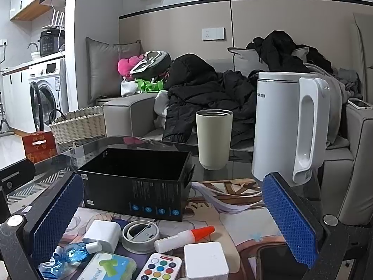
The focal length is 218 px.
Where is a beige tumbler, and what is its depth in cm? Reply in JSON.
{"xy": [213, 139], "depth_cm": 46.1}
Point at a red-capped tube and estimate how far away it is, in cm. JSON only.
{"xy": [183, 237], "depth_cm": 24.1}
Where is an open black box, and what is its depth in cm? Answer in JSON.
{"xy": [136, 183], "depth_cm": 30.3}
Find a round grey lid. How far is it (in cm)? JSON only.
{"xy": [139, 234], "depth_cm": 25.4}
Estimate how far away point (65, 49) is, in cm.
150.4
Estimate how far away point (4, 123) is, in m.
2.397
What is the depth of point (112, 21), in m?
1.771
